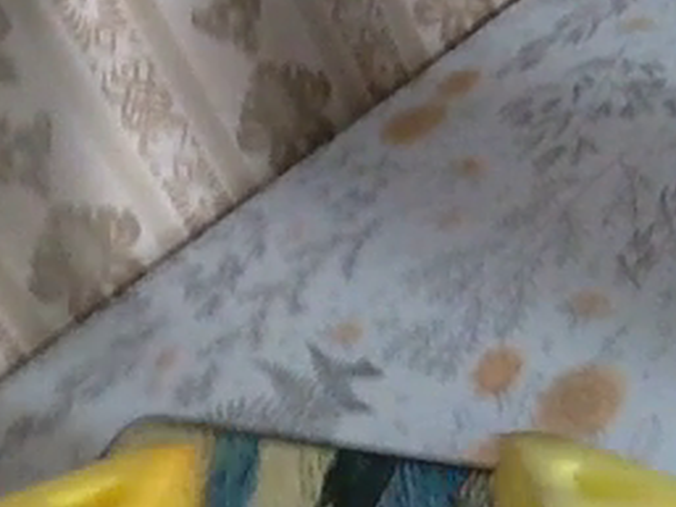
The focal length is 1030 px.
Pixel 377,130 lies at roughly 594 millimetres from the camera.
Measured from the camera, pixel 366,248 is 509 millimetres away.
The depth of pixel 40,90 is 527 millimetres.
